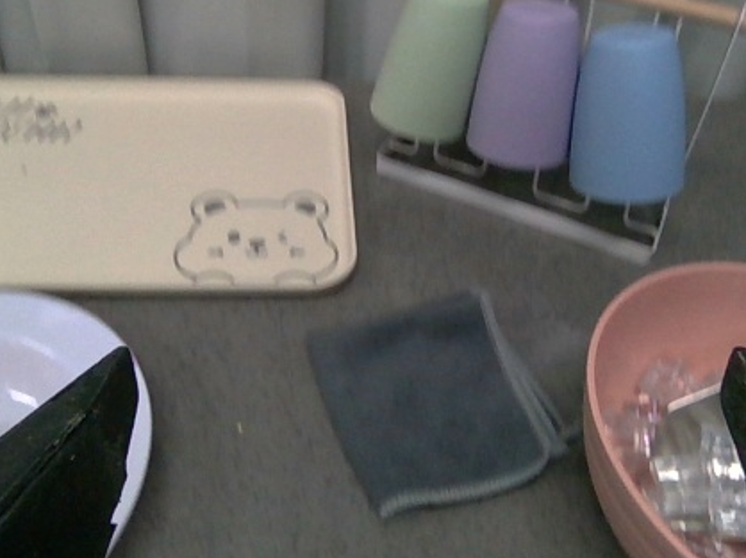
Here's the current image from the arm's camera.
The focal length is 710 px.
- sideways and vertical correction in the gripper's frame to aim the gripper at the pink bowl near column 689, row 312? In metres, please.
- right by 0.18 metres and down by 0.18 metres
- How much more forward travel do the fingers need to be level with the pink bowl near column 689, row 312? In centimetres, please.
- around 24 centimetres
